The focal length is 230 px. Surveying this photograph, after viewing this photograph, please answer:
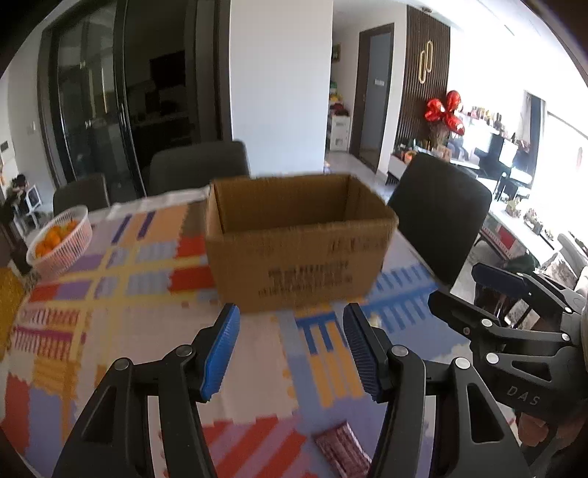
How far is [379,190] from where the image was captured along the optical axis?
236.0 centimetres

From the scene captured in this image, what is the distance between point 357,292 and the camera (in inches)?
13.28

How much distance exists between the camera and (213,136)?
132.1 cm

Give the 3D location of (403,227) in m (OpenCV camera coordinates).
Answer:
(0.438, -0.087, 0.801)

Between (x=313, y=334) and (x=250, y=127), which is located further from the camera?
(x=250, y=127)

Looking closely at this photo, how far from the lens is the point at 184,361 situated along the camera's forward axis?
0.068 m

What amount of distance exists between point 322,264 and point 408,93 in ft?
8.408

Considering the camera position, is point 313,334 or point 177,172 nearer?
point 313,334

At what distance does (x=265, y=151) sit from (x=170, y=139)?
225.5cm

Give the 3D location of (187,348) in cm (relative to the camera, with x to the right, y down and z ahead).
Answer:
(-4.0, 3.8, 7.5)

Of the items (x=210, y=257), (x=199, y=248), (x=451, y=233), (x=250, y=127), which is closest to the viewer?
(x=210, y=257)

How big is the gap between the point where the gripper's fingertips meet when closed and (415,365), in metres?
0.080

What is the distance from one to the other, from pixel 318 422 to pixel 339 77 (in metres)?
4.330

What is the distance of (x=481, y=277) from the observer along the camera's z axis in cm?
14.2

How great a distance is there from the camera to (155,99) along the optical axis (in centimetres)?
235.6

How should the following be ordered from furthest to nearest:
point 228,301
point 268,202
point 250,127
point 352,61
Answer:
point 352,61
point 250,127
point 268,202
point 228,301

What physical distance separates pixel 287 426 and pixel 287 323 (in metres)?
0.150

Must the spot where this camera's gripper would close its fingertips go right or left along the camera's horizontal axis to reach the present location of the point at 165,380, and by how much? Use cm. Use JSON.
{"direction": "left", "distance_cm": 4.2}

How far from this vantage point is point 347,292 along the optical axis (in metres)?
0.331

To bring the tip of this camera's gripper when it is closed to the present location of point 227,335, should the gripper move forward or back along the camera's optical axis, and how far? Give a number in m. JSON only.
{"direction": "back", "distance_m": 0.036}

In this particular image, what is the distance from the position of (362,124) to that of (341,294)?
3.579 m

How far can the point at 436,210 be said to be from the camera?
66.2cm

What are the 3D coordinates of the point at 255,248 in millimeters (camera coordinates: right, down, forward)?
(-37, -2, 236)

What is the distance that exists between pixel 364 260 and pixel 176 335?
0.289 metres

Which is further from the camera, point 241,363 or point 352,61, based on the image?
point 352,61

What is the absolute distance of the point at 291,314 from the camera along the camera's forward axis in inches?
12.87

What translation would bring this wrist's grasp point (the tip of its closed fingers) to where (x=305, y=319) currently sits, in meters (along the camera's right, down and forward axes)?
(0.021, 0.067, 0.190)
